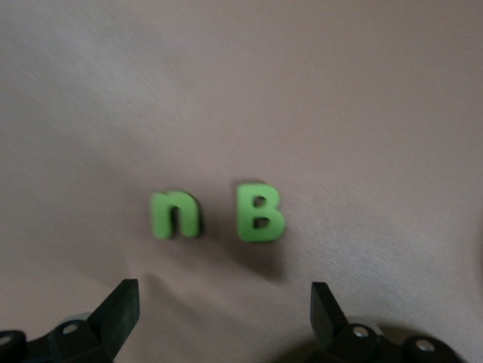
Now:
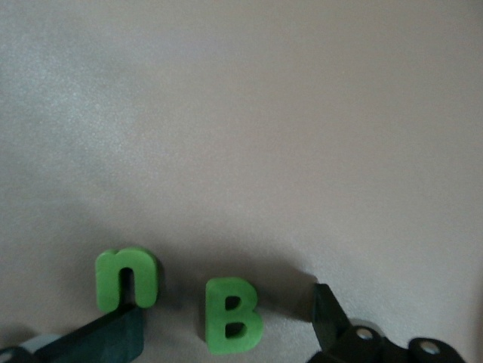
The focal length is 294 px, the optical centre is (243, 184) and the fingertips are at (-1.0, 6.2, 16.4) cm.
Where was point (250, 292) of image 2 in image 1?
[273, 194]
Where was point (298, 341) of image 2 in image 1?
[316, 238]
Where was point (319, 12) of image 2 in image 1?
out of view
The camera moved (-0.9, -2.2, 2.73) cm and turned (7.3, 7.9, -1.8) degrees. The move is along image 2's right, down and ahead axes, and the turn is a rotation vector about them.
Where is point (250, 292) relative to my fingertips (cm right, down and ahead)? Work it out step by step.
In image 1: (273, 194)
Lens distortion: small
Corrected for the turn = (273, 194) rotated by (-7.3, -7.9, 1.8) degrees = (232, 232)
Disparity in y = 232 - 292 = -60 px
Pixels from centre = 232 - 184 = 48 px
Depth = (focal length × move down - pixels from centre × move ahead) / disparity = (294 × (-2.2) - 48 × 2.73) / (-60) = (-646.8 - 131.04) / (-60) = -777.84 / (-60) = 13.0 cm
Right of the camera = (x - centre x) × depth / focal length = (250 - 243) × 13.0 / 294 = 0.3 cm
Down from the camera = (y - centre y) × depth / focal length = (292 - 184) × 13.0 / 294 = 4.8 cm
Offset = (right, down, depth) - fingertips = (0.3, 4.8, 13.0) - (-1.0, 6.2, 16.4) = (1.3, -1.4, -3.4) cm
Between the fingers? maybe
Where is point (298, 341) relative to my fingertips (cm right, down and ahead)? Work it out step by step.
In image 1: (316, 238)
Lens distortion: small
Corrected for the turn = (316, 238) rotated by (-7.3, -7.9, 1.8) degrees = (273, 278)
Disparity in y = 278 - 341 = -63 px
Pixels from centre = 278 - 184 = 94 px
Depth = (focal length × move down - pixels from centre × move ahead) / disparity = (294 × (-2.2) - 94 × 2.73) / (-63) = (-646.8 - 256.62) / (-63) = -903.42 / (-63) = 14.3 cm
Right of the camera = (x - centre x) × depth / focal length = (298 - 243) × 14.3 / 294 = 2.7 cm
Down from the camera = (y - centre y) × depth / focal length = (341 - 184) × 14.3 / 294 = 7.6 cm
Offset = (right, down, depth) - fingertips = (2.7, 7.6, 14.3) - (-1.0, 6.2, 16.4) = (3.7, 1.4, -2.1) cm
Between the fingers? maybe
